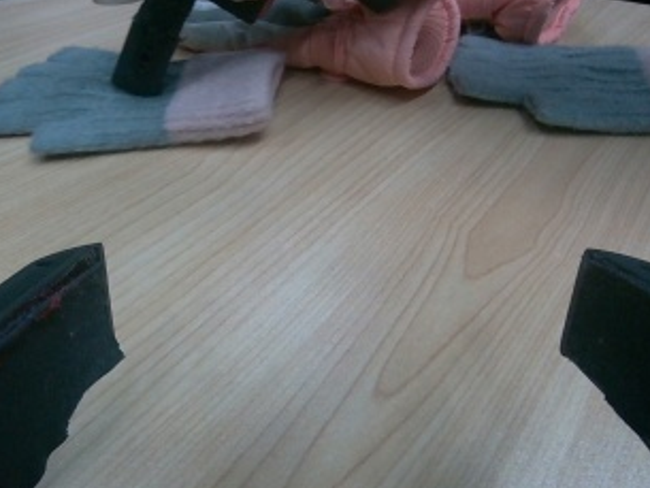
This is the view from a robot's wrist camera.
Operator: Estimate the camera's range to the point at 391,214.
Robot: 19.3 centimetres
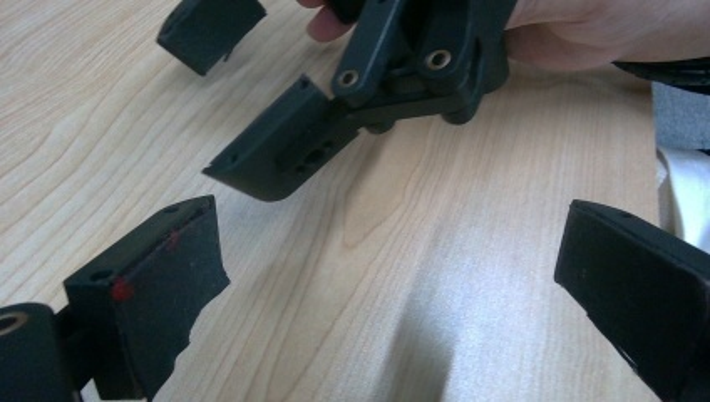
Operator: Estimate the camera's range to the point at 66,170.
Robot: 14.0 centimetres
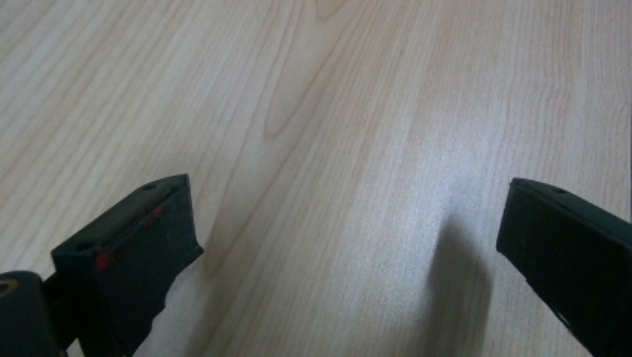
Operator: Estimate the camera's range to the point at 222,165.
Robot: 11.2 centimetres
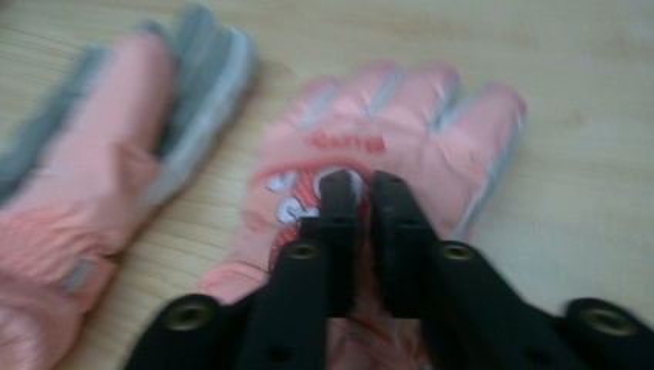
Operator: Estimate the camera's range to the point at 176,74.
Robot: 16.8 centimetres
